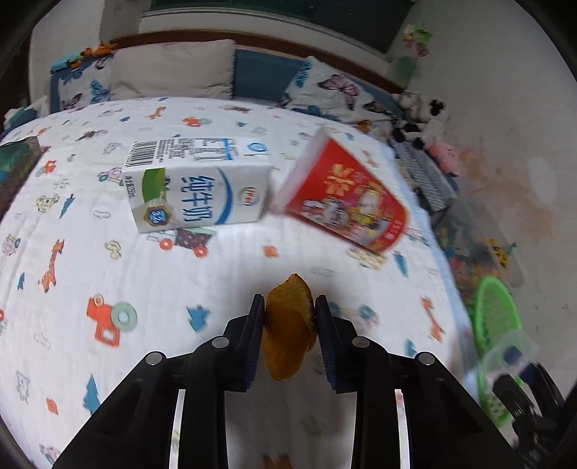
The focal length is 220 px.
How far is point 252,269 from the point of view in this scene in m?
0.169

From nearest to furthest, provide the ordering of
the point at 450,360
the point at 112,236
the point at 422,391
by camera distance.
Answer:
1. the point at 422,391
2. the point at 112,236
3. the point at 450,360

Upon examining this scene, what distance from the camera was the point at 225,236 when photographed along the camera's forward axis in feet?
0.586

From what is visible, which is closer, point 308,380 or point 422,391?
point 422,391

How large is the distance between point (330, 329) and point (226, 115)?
350mm

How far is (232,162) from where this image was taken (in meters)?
0.138

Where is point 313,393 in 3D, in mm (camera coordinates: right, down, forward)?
(17, 101, 126)

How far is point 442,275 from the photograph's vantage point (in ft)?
0.772

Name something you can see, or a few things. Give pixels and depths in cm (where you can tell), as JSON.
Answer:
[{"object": "orange peel", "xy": [286, 331], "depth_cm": 11.0}, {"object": "white cartoon-print sheet", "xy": [90, 274]}, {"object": "basket", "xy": [496, 324]}, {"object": "white milk carton", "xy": [196, 189], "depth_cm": 14.3}, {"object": "red paper cup", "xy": [346, 196], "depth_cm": 16.5}]

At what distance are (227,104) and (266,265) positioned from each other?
0.329m

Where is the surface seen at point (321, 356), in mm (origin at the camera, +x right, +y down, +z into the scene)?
(24, 79, 144)

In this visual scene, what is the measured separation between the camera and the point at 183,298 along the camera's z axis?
139 millimetres

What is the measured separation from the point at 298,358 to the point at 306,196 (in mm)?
114

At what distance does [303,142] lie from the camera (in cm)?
31.3

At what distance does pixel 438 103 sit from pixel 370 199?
119.4 cm

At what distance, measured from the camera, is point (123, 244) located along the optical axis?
144 millimetres

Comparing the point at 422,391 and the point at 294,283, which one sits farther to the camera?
the point at 294,283

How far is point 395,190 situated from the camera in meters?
0.315
